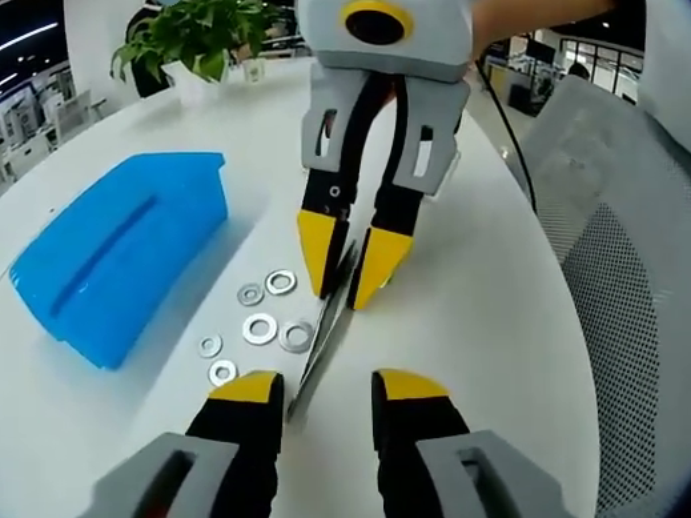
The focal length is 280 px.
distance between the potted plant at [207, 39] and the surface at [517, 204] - 24.1 in
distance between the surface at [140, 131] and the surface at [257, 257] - 20.8 in
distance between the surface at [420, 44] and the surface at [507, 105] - 219.6 in
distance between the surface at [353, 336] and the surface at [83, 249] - 9.0 in
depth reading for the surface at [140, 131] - 17.2 in
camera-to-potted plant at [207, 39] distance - 15.3 in
